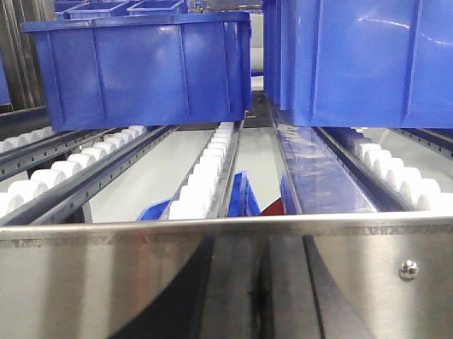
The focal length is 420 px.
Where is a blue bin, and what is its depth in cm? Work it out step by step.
Pixel: (117, 72)
Edge pixels: (135, 16), (141, 123)
Size in the image = √((141 - 135)² + (123 - 16)²) = 107 px
Physical size ≈ 17.6 cm
Distance from the camera = focal length × physical size / size in the image = 420 × 17.6 / 107 = 69.1 cm
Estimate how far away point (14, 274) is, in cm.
18.7
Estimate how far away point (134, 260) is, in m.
0.176
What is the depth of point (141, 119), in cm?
71.8
